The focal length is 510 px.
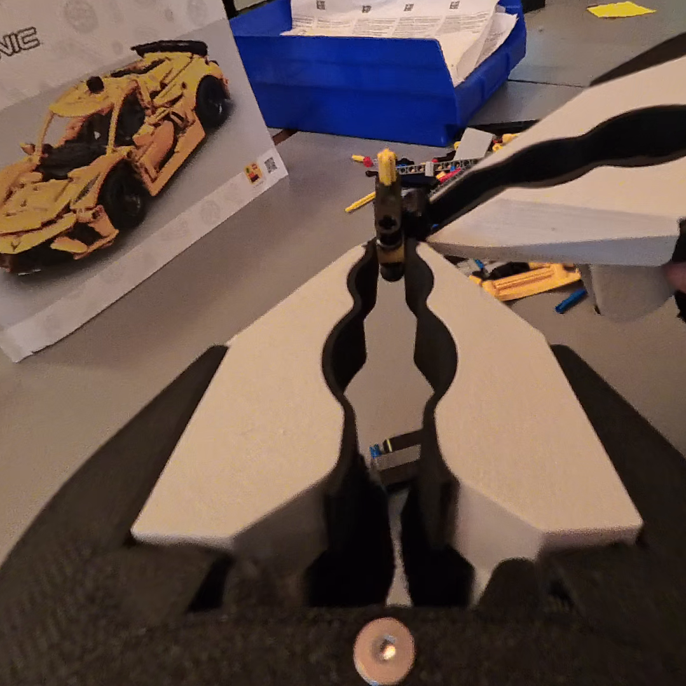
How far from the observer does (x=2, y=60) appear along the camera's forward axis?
0.299 m

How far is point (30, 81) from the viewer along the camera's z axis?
1.024 ft

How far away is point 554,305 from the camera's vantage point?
0.304 m

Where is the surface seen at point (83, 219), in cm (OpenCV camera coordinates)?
(-17.1, -8.6, 35.7)

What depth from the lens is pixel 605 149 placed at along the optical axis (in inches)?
5.39

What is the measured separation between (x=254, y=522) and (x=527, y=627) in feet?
0.112

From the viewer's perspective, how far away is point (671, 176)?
4.53 inches

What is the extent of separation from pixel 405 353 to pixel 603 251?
183mm

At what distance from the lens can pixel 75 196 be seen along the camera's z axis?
1.144 ft

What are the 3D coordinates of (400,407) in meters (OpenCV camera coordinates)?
(0.032, 0.032, 0.275)

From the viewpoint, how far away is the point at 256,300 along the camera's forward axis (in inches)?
14.24

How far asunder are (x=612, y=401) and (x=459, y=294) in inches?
1.51

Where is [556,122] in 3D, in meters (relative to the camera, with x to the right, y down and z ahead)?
(0.063, -0.065, 0.138)

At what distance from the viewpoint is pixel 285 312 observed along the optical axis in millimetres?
106

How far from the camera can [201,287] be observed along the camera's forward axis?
1.261 ft
